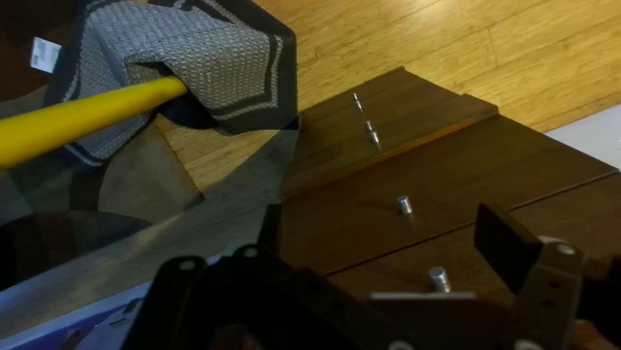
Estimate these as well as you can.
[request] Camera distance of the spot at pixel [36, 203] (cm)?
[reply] 142cm
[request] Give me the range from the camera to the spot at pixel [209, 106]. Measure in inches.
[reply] 42in
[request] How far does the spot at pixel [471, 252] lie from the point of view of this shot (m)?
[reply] 0.28m
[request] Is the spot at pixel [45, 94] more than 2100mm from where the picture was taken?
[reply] no
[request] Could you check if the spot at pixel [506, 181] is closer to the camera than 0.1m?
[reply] no
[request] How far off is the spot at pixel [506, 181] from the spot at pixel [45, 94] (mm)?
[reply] 1431mm
